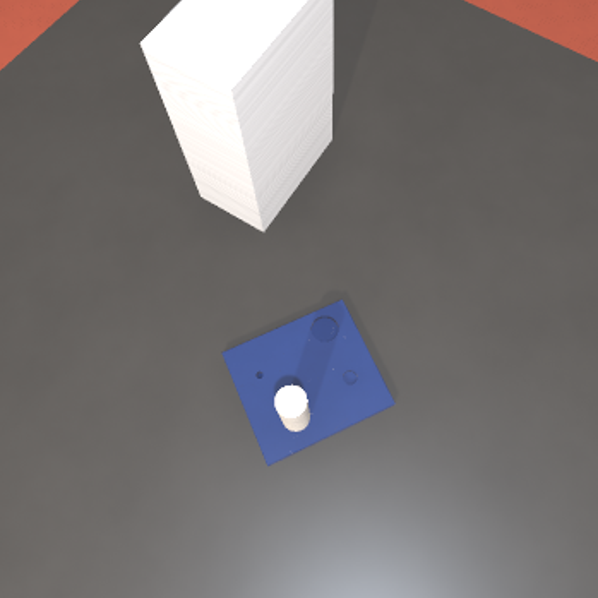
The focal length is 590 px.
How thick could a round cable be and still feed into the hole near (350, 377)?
0.4 in.
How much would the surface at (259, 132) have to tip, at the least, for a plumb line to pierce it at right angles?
90 deg.
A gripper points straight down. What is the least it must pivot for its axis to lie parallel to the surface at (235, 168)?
0 deg.
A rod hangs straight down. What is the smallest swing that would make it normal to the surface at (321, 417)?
0 deg.
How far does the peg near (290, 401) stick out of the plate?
2.4 in.
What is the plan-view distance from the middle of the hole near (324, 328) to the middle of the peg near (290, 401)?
2.7 in.
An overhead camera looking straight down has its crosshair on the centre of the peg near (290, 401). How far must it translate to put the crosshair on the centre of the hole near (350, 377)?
1.9 in.
